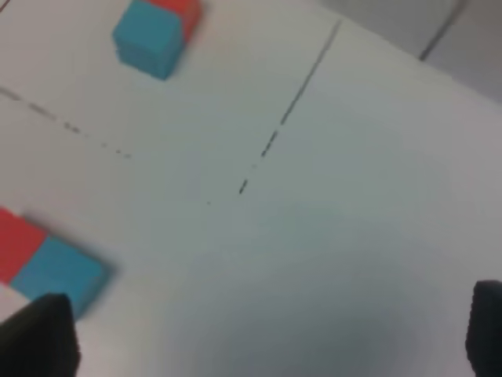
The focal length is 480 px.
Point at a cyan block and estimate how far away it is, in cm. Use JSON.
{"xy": [59, 272], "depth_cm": 31.1}
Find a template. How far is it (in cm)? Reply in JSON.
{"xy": [148, 36], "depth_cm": 37.9}
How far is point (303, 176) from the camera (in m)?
0.403
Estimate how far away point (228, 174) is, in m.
0.391
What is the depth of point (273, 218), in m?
0.385
